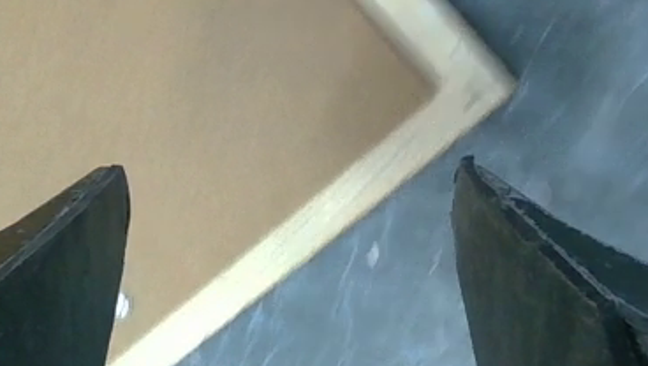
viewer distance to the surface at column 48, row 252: 4 in.
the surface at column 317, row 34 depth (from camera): 8 in.
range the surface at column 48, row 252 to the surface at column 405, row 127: 5 in.
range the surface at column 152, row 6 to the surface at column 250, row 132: 2 in.
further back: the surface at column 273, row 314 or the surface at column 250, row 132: The surface at column 273, row 314.
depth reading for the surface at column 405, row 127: 8 in.
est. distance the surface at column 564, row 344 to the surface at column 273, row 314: 7 in.
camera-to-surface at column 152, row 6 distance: 9 in.
